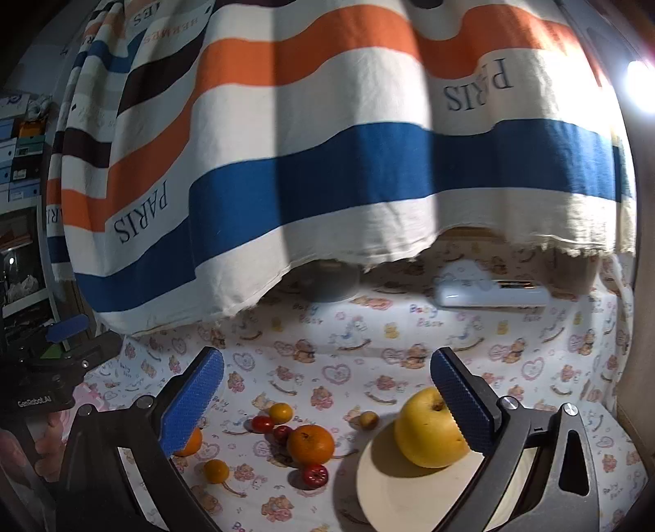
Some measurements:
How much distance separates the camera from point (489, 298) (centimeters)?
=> 22.3
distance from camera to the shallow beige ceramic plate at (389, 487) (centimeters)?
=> 17.0
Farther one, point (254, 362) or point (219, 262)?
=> point (254, 362)
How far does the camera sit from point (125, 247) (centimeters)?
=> 27.2
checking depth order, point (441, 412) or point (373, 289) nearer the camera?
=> point (441, 412)
